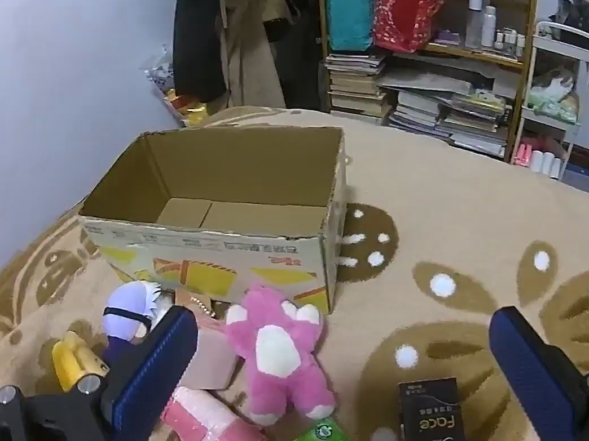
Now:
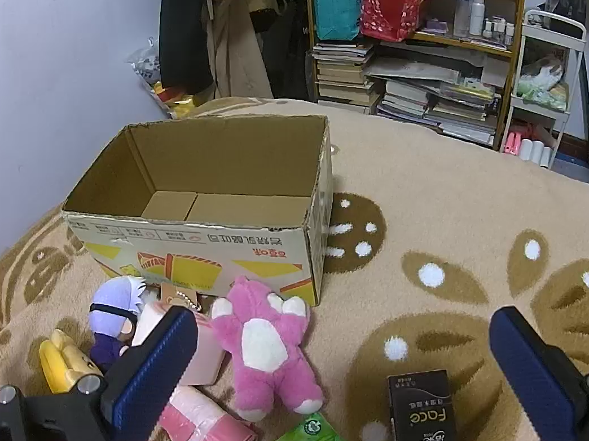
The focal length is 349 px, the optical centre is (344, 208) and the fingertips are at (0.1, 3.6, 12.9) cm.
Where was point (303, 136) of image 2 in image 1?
[318, 146]
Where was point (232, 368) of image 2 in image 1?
[245, 373]
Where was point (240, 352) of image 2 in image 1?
[254, 357]
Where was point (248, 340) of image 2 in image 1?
[262, 346]
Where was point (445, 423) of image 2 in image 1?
[454, 429]
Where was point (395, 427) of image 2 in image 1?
[405, 433]
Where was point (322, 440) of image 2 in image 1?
out of view
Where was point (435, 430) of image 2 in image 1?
[444, 436]
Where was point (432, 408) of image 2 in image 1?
[441, 415]
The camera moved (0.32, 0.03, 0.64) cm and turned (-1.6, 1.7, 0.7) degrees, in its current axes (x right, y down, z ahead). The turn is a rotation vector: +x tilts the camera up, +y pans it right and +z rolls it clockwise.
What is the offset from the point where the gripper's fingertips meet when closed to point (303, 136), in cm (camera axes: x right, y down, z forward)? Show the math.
Same point in image 1: (318, 146)
Lens distortion: small
With the camera's turn undone = (318, 146) rotated by (1.6, -1.7, -0.7) degrees = (307, 136)
Parallax in x = 307 - 303 = 4 px, too small to triangulate
Estimated depth ≈ 34.2 cm
Right of the camera ≈ -4.1 cm
Down from the camera ≈ -7.3 cm
From the fingertips = (right, down, depth) - fingertips = (-4.1, -7.3, 34.2) - (0.1, 3.6, 12.9) = (-4.2, -10.9, 21.3) cm
Would the fingertips close on that exact spot? no
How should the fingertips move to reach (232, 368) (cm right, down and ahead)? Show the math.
Same point in image 1: (245, 373)
Lens distortion: too large to triangulate
Estimated depth ≈ 26.6 cm
Right of the camera ≈ -9.7 cm
Down from the camera ≈ 13.7 cm
From the fingertips = (right, down, depth) - fingertips = (-9.7, 13.7, 26.6) - (0.1, 3.6, 12.9) = (-9.8, 10.1, 13.7) cm
Would the fingertips close on that exact spot? no
